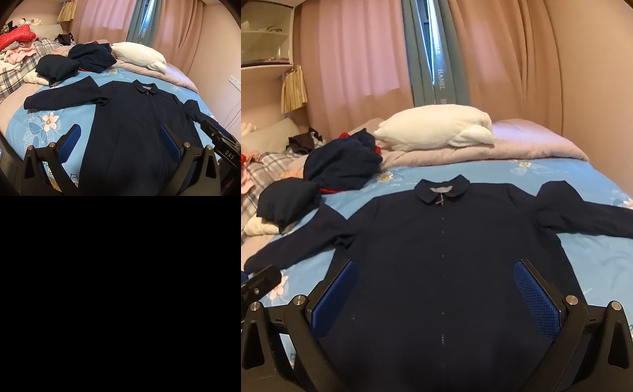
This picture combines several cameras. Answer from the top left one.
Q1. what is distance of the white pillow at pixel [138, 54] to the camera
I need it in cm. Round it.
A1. 74 cm

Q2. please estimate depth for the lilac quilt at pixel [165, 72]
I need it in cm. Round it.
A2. 79 cm

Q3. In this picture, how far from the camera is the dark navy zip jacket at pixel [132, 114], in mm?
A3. 386 mm

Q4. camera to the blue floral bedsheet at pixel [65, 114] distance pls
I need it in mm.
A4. 320 mm

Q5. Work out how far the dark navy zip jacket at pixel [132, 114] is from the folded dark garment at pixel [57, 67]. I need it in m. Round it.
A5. 0.48 m

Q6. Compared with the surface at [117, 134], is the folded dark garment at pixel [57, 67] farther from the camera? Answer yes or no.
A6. yes

